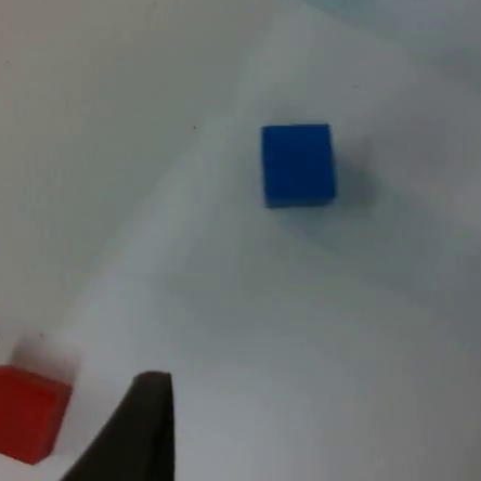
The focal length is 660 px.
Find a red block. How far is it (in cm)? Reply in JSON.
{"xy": [16, 413], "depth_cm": 25.5}
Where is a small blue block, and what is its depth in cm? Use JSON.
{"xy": [297, 165], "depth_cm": 27.0}
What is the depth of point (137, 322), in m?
0.288
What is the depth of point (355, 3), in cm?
30.9
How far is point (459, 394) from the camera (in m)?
0.281
